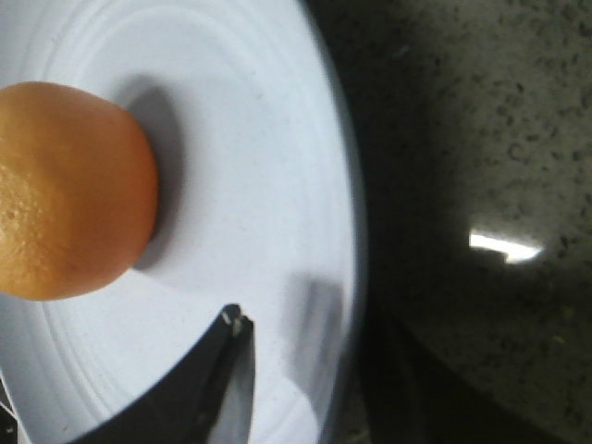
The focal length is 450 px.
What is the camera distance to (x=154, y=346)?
0.615 feet

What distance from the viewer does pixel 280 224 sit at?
139 millimetres

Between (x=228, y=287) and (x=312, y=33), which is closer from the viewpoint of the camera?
(x=312, y=33)

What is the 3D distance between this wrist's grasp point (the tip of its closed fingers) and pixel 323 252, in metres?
0.023

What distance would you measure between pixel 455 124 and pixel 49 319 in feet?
0.695

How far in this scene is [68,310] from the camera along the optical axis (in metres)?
0.225

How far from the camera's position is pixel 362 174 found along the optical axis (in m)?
0.131

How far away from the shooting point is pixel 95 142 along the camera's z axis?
0.135 meters

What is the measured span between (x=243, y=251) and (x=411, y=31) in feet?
0.272

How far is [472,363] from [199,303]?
96mm

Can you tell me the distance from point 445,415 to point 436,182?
67mm

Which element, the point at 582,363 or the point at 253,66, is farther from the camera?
the point at 253,66

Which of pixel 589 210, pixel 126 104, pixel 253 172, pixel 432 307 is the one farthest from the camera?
pixel 126 104

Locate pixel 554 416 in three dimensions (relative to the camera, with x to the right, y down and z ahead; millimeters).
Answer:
(61, 48, 108)

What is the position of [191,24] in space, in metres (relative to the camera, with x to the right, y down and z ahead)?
(-0.033, -0.061, 0.150)

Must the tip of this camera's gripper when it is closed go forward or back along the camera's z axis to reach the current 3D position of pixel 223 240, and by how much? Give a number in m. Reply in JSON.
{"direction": "forward", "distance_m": 0.040}

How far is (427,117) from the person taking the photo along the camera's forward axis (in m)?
0.119

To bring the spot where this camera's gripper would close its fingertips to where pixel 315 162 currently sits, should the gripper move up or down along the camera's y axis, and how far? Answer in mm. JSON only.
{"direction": "up", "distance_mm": 45}

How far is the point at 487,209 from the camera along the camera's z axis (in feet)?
0.370

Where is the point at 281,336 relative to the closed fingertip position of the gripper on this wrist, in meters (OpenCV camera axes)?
(-0.007, 0.007, 0.025)

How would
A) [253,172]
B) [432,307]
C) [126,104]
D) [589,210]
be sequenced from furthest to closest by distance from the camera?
[126,104]
[253,172]
[432,307]
[589,210]

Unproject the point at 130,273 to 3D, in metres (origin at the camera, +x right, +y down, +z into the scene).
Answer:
(-0.068, 0.026, 0.193)

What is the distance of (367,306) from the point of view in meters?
0.108

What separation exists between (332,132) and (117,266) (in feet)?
0.284

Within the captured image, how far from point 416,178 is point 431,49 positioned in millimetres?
33

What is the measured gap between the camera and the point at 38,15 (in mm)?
182

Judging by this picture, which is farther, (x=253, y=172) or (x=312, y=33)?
(x=253, y=172)
